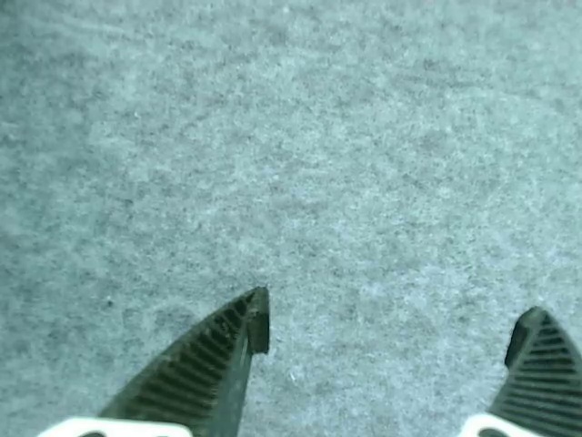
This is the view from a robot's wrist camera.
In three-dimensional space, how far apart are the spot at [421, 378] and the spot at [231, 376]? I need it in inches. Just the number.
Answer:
3.2
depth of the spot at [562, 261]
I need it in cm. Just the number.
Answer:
16.1
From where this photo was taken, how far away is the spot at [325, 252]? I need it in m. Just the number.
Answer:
0.152
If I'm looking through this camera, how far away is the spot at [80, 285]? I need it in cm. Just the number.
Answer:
14.2
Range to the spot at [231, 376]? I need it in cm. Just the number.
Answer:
9.7
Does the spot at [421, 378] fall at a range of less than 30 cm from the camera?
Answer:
Yes
